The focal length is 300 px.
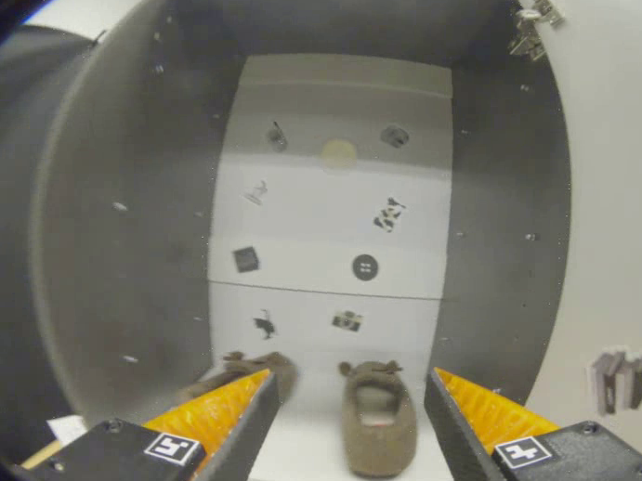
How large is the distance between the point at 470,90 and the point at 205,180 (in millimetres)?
395

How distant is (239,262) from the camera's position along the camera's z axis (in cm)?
42.2

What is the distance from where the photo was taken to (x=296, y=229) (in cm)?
41.7

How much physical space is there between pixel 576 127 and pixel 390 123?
297 mm

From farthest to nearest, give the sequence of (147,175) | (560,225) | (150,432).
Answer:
1. (147,175)
2. (560,225)
3. (150,432)

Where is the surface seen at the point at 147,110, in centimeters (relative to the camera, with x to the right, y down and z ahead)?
(-17.1, -14.5, 22.5)

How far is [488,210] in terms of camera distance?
0.293 m

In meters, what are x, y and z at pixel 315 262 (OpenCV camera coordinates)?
(-0.008, 0.035, 0.416)

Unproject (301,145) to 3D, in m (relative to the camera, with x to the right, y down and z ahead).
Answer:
(-0.031, -0.159, 0.417)

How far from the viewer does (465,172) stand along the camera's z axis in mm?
355

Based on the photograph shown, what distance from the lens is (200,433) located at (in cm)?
8.2

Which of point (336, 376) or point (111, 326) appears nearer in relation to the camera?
point (111, 326)

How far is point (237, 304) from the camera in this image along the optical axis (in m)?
0.423

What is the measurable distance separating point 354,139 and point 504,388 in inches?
15.82

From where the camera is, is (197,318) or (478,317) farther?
(197,318)

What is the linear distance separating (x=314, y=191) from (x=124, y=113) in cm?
28.0

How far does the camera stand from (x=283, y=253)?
1.372 ft

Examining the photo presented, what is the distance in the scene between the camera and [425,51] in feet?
1.201

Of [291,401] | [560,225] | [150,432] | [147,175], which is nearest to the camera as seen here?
[150,432]

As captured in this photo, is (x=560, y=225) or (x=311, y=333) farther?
(x=311, y=333)

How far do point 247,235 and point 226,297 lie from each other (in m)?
0.111

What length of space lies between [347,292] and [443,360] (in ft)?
0.571

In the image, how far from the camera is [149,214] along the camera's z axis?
0.268m
